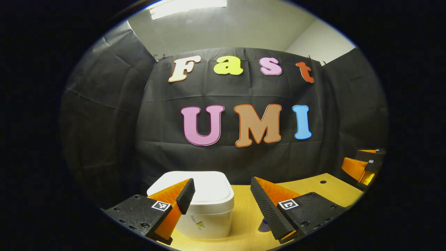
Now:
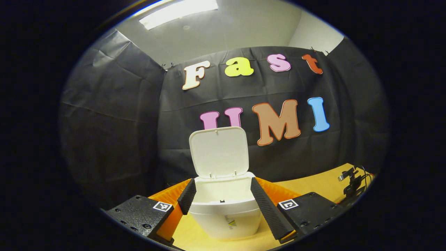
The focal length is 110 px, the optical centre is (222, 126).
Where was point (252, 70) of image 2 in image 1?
[241, 70]
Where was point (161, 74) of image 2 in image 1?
[151, 64]
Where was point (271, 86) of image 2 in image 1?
[257, 88]
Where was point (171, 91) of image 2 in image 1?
[157, 82]
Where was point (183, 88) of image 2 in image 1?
[169, 80]
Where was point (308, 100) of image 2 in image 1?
[293, 107]
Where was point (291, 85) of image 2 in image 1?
[279, 90]
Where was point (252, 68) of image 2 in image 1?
[242, 68]
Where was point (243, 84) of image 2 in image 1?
[229, 83]
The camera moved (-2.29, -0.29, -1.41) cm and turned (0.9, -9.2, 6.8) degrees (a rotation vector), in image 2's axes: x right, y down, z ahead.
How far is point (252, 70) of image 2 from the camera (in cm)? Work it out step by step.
In image 1: (241, 70)
Lens distortion: too large to triangulate
Depth ≈ 69.6 cm
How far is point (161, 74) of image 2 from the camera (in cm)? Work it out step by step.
In image 1: (151, 64)
Lens distortion: too large to triangulate
Depth ≈ 82.9 cm
